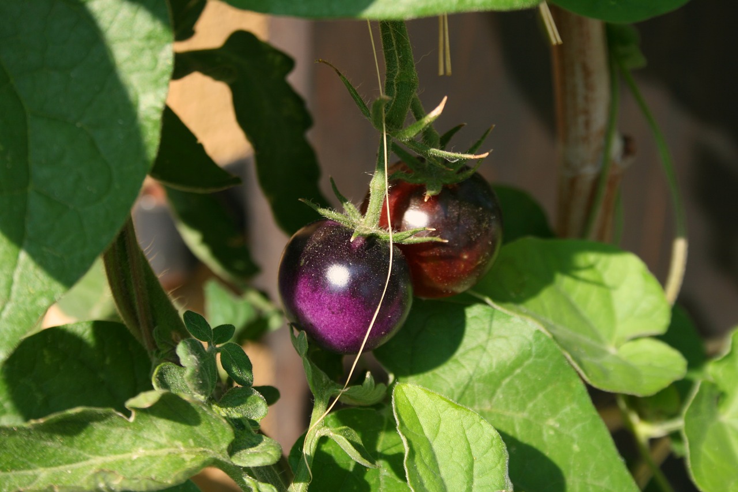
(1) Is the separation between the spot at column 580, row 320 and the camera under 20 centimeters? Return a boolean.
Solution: False
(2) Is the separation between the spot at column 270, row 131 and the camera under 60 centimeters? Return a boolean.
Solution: True
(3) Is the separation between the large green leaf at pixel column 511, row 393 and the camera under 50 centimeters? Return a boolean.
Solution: True
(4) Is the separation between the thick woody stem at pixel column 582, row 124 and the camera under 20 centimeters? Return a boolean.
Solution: False
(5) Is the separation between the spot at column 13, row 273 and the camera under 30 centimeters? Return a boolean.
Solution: True
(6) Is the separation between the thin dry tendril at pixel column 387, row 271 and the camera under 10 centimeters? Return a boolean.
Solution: False
